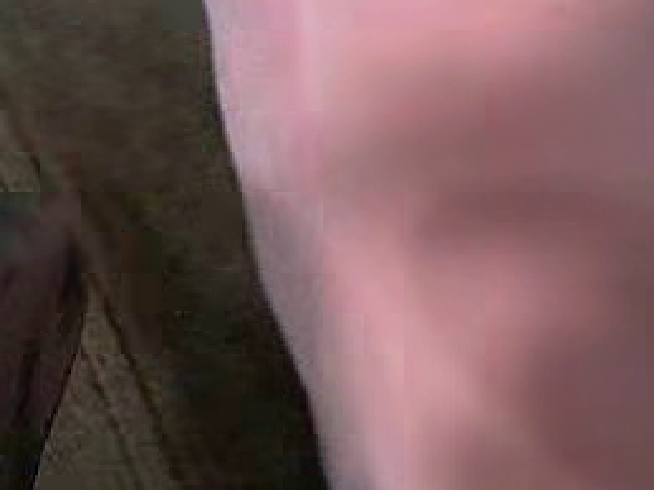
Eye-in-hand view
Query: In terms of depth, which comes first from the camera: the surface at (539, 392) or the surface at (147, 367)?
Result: It looks like the surface at (539, 392) is nearer.
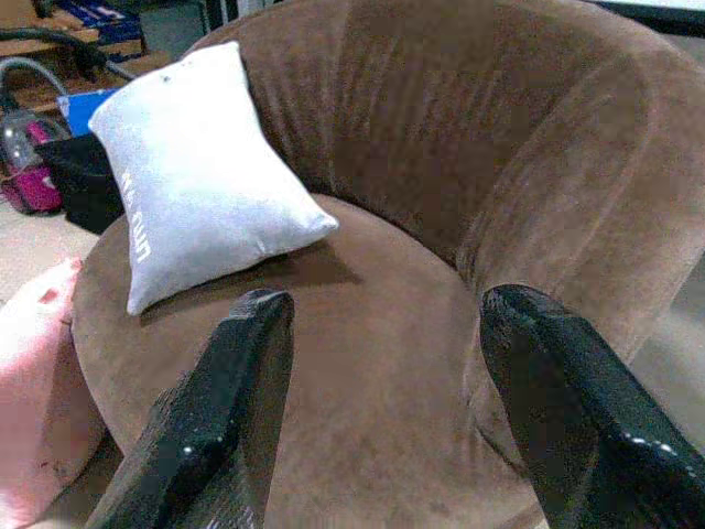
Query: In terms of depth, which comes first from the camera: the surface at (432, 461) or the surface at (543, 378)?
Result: It looks like the surface at (543, 378) is nearer.
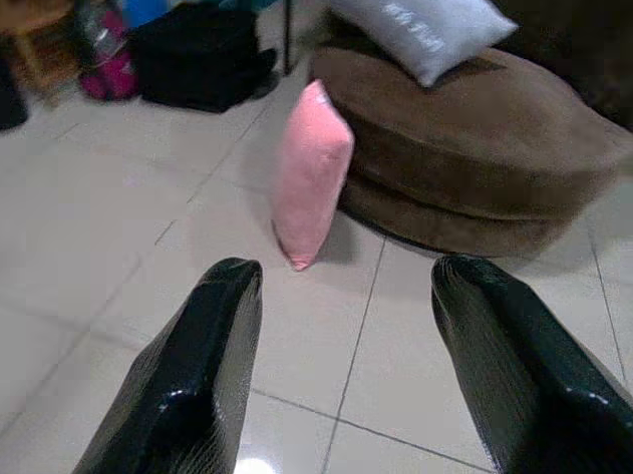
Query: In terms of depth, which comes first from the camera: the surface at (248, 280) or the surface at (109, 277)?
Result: It looks like the surface at (248, 280) is nearer.
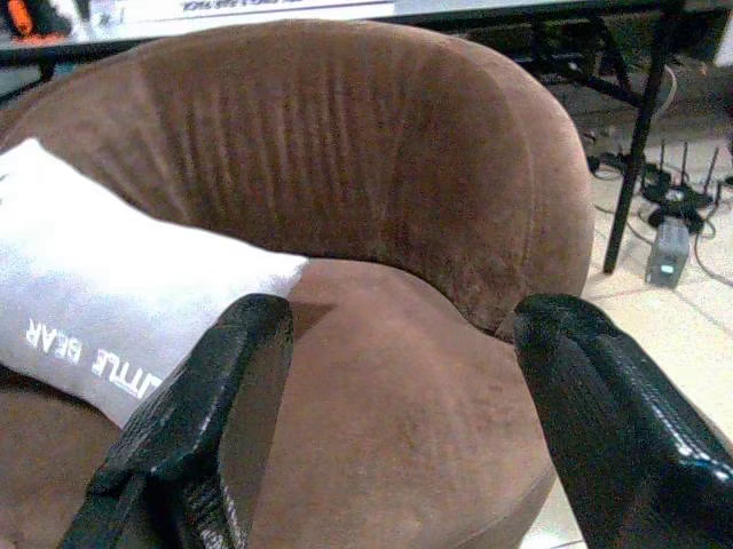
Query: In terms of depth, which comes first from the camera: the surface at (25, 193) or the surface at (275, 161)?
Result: It looks like the surface at (25, 193) is nearer.
